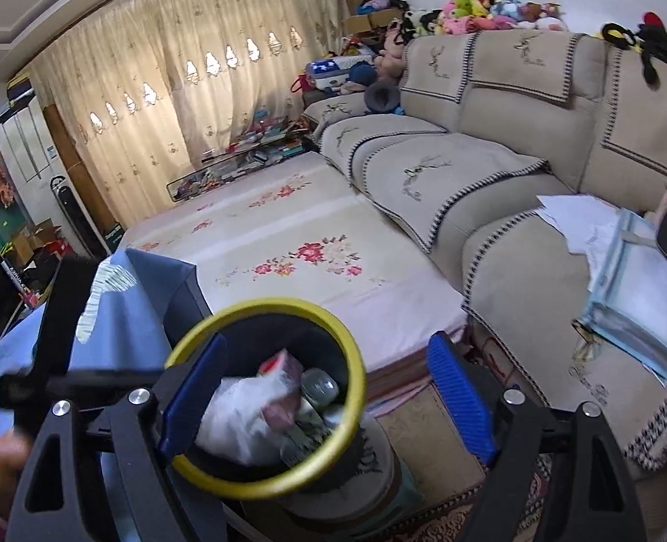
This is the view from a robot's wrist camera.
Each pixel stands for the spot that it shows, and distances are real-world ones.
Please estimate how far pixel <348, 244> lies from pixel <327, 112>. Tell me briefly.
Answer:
3.6ft
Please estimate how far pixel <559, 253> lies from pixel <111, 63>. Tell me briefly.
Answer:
10.6ft
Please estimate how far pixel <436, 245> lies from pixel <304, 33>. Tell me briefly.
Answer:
7.9ft
